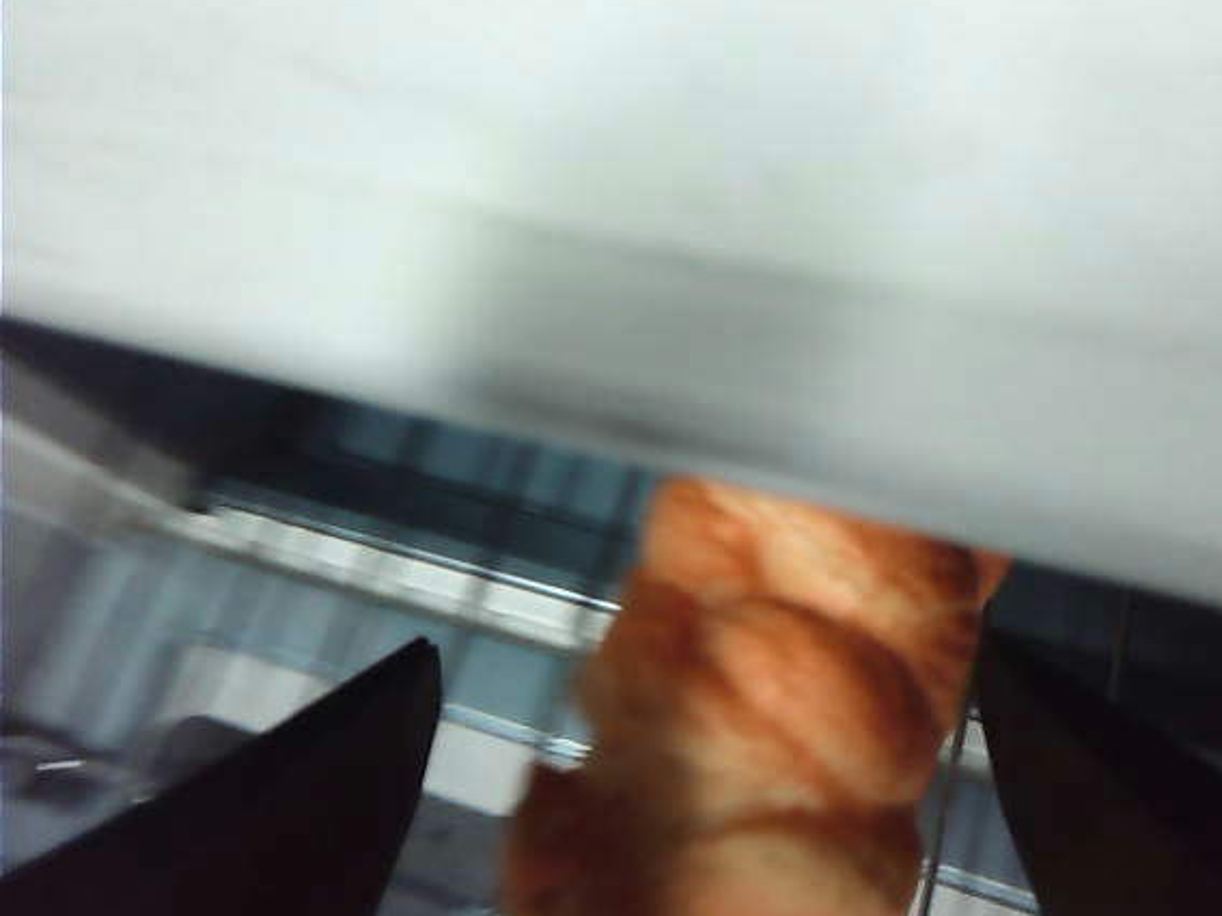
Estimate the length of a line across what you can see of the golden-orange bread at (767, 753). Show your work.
True size ≈ 4.4 cm
Endpoints: (581, 700), (919, 796)
Size in the image = √((919 − 581)² + (796 − 700)²) = 351 px
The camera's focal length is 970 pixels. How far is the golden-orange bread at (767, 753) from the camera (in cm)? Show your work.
Distance = focal length × true size / size in the image = 970 × 4.4 / 351 = 12.2 cm
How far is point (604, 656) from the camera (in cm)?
12.8
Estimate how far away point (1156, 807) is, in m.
0.082
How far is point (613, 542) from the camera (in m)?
0.227
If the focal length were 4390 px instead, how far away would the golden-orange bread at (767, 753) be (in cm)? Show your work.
Distance = focal length × true size / size in the image = 4390 × 4.4 / 351 = 55.0 cm
